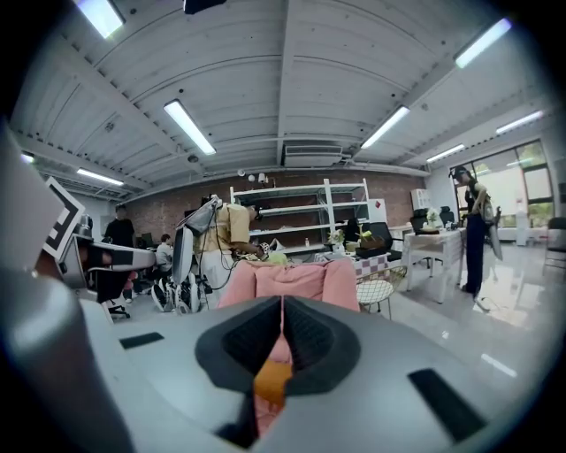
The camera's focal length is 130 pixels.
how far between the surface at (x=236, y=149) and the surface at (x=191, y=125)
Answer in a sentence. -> A straight line from the surface at (x=236, y=149) to the surface at (x=191, y=125) would be 136 cm long.
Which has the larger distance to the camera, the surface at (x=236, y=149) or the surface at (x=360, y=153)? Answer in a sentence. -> Between the surface at (x=236, y=149) and the surface at (x=360, y=153), the more distant from the lens is the surface at (x=360, y=153).
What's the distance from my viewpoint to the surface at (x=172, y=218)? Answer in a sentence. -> The surface at (x=172, y=218) has a depth from the camera of 295 cm.
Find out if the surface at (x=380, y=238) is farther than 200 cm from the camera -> no
